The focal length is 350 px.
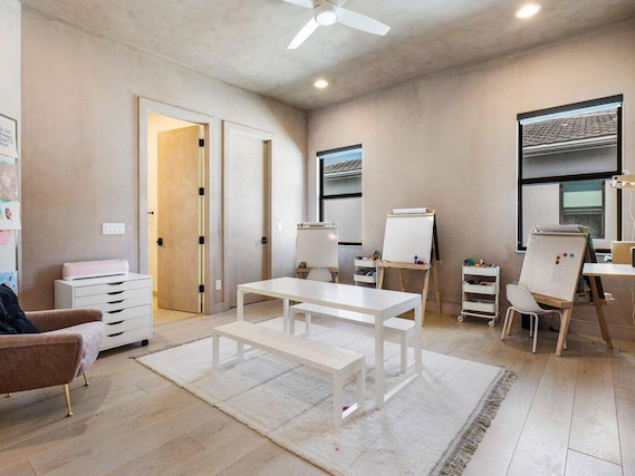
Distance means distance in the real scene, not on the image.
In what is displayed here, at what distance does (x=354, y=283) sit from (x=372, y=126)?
2.41 meters

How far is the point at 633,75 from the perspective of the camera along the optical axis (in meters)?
3.50

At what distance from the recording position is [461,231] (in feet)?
15.0

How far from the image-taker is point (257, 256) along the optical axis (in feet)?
17.5

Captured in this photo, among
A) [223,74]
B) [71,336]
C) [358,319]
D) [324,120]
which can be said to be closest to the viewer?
[71,336]

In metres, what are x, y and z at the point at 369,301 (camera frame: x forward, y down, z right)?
(2.49, 0.45, 0.37)

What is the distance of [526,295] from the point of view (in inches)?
130

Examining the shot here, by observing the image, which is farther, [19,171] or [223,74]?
[223,74]

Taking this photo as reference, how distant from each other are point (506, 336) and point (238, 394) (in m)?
2.78

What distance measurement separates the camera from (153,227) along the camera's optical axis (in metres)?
5.87

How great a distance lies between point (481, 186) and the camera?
439 cm

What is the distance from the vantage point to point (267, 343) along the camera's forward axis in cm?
239

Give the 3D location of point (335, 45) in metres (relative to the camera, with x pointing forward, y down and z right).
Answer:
(3.87, -2.12, 0.19)

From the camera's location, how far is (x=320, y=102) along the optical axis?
5.67 meters

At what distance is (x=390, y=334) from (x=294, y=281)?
122 centimetres

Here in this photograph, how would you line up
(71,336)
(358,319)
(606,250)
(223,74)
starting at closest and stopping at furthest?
1. (71,336)
2. (358,319)
3. (606,250)
4. (223,74)

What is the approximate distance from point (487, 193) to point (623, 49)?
5.91ft

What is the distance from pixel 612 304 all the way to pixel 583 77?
2.33 m

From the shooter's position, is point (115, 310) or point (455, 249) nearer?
point (115, 310)

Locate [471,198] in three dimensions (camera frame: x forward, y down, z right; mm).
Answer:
(4476, -491, 1933)

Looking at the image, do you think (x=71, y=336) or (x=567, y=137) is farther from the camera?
(x=567, y=137)

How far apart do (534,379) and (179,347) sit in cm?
301

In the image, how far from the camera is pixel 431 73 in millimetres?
4650
